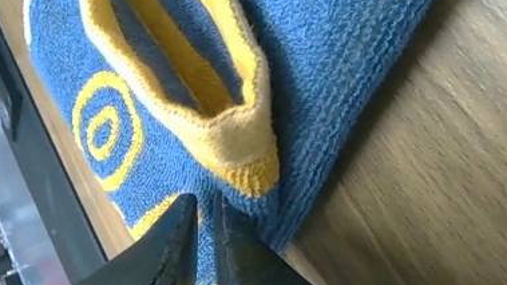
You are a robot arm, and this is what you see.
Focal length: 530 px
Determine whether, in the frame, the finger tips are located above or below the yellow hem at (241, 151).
The finger tips appear below the yellow hem at (241, 151) in the frame.
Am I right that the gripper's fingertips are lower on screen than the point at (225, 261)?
No.
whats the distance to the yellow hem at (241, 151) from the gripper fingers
Looks like 4.1 cm.
